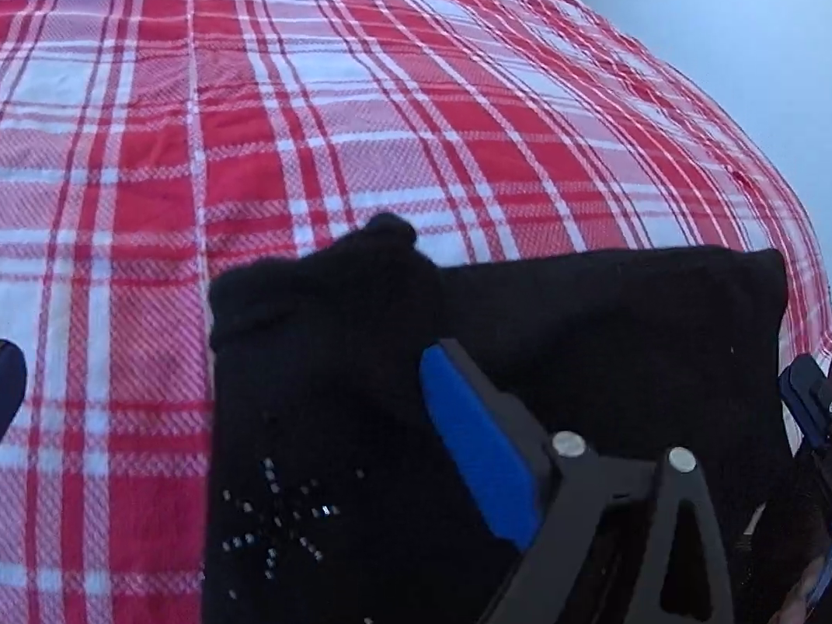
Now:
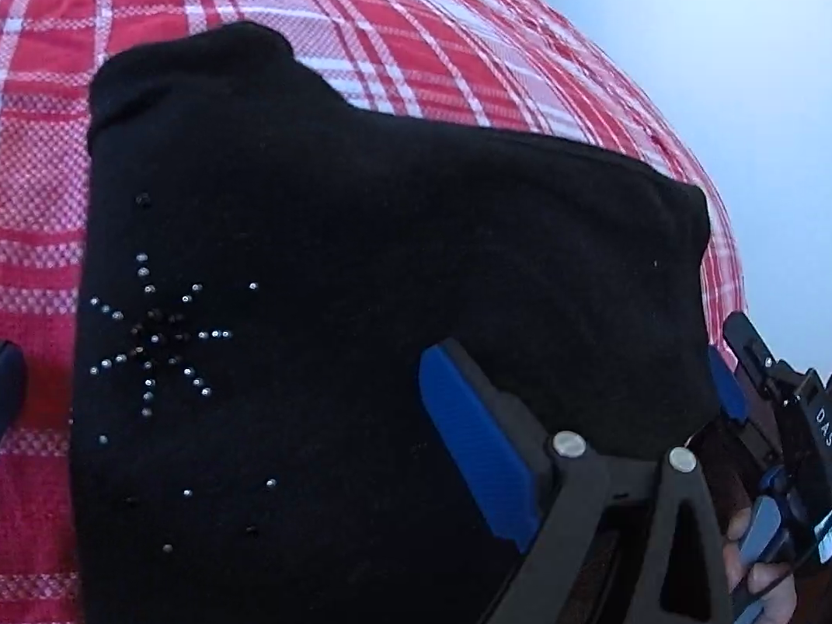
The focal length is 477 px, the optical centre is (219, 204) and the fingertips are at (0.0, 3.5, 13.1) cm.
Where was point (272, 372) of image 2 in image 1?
[376, 529]
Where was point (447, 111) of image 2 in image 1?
[536, 225]
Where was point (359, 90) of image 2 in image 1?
[451, 221]
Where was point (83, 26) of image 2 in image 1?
[179, 174]
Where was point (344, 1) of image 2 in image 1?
[429, 107]
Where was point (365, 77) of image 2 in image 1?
[456, 203]
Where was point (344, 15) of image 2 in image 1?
[431, 126]
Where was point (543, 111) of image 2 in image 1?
[628, 192]
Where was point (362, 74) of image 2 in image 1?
[453, 200]
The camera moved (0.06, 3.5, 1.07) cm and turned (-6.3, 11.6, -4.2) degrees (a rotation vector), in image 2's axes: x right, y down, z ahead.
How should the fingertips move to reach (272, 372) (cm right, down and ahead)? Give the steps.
In image 1: (376, 529)
Lens distortion: too large to triangulate
Depth ≈ 9.5 cm
Right of the camera ≈ 1.1 cm
Down from the camera ≈ 3.5 cm
Offset = (right, down, depth) - fingertips = (1.1, 3.5, 9.5) - (0.0, 3.5, 13.1) = (1.1, 0.0, -3.6) cm
Would closing now pinch that exact spot? maybe
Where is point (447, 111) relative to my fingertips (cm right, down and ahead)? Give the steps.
In image 1: (536, 225)
Lens distortion: too large to triangulate
Depth ≈ 17.6 cm
Right of the camera ≈ 9.3 cm
Down from the camera ≈ -3.8 cm
Offset = (right, down, depth) - fingertips = (9.3, -3.8, 17.6) - (0.0, 3.5, 13.1) = (9.3, -7.3, 4.5) cm
Would closing now pinch that exact spot? no
